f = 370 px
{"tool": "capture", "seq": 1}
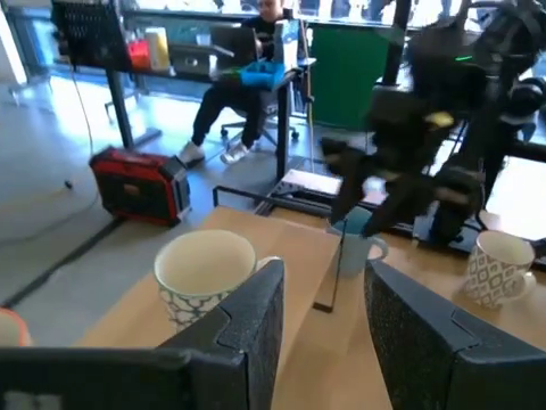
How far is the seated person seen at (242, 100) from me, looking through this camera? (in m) 2.77 m
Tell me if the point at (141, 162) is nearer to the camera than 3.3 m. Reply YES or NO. YES
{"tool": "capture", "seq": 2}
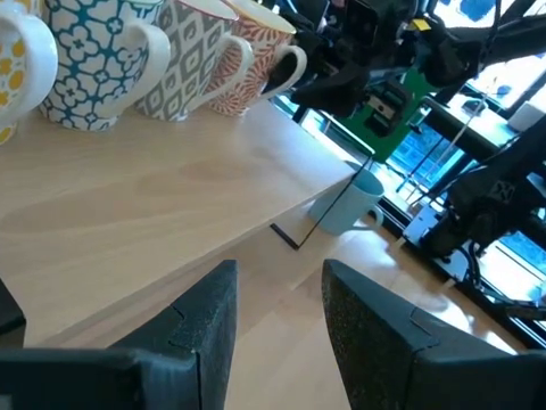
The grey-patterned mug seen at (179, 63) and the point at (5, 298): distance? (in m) 0.23 m
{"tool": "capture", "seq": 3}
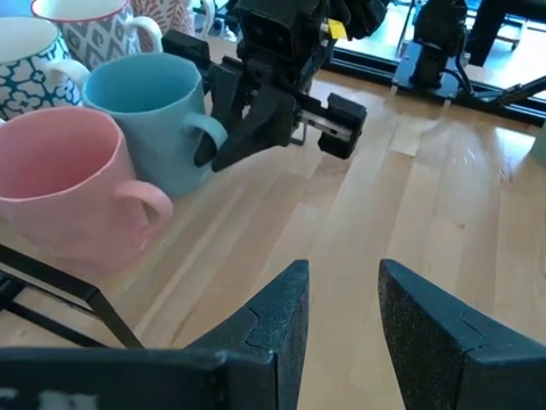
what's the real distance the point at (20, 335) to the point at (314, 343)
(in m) 0.32 m
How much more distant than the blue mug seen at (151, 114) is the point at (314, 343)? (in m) 0.14 m
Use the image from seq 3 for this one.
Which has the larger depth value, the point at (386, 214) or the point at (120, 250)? the point at (386, 214)
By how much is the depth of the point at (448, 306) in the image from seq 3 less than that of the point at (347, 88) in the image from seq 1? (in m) 3.23 m
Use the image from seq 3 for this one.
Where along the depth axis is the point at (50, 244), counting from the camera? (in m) 0.25 m
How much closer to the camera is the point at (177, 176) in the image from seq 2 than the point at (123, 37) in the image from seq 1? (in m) 1.96 m
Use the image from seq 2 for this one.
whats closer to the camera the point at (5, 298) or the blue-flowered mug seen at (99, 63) the point at (5, 298)
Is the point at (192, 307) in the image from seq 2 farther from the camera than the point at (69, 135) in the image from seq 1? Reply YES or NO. NO
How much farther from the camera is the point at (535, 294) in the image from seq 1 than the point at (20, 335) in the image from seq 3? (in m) 0.20 m
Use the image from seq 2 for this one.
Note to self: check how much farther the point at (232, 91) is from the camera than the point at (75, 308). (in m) 0.21 m
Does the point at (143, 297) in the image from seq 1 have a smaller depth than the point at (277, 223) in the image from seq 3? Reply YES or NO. YES
